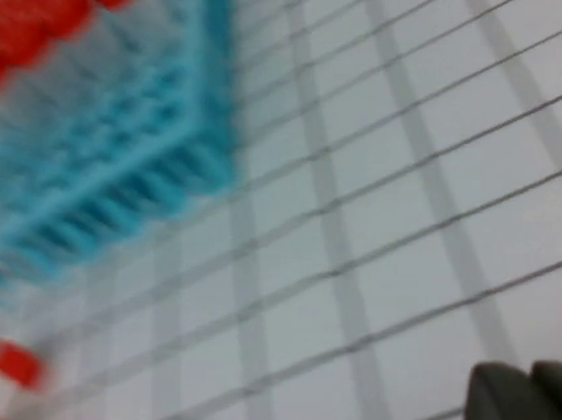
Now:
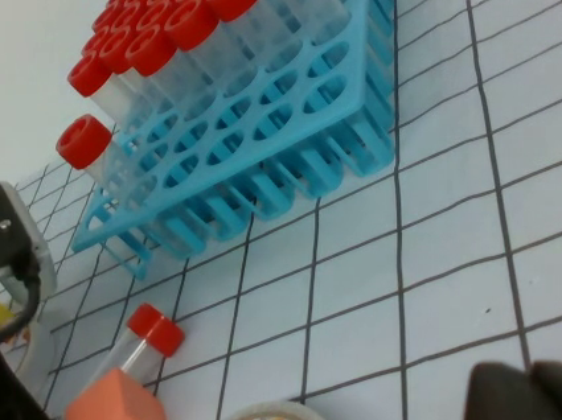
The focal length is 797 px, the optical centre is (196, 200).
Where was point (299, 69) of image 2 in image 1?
[138, 90]
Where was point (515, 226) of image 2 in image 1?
[344, 243]
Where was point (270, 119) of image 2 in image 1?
[112, 141]
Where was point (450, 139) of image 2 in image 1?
[288, 159]
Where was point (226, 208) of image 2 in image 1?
[76, 231]
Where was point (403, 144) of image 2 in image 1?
[242, 164]
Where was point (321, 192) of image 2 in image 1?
[169, 213]
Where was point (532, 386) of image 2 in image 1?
on the gripper
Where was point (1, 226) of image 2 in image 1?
moved
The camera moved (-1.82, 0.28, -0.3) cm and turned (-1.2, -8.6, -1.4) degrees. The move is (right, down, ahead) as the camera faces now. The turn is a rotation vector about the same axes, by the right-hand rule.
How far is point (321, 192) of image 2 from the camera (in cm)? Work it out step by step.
Match in image 1: (169, 213)
Lens distortion: small
Without the rotation = (169, 213) rotated by (1.2, 8.6, 1.4) degrees = (289, 197)
Parallax in x = 289 - 321 = -32 px
Pixels from centre = 289 - 196 = 93 px
Depth = (focal length * move right - pixels from centre * move ahead) / parallax = (797 * (-1.82) - 93 * (-0.3)) / (-32) = (-1450.54 - (-27.9)) / (-32) = -1422.64 / (-32) = 44.5 cm
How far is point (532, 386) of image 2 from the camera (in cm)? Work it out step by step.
Match in image 1: it moves with the camera, so can't triangulate
Depth by eye: about 10.3 cm
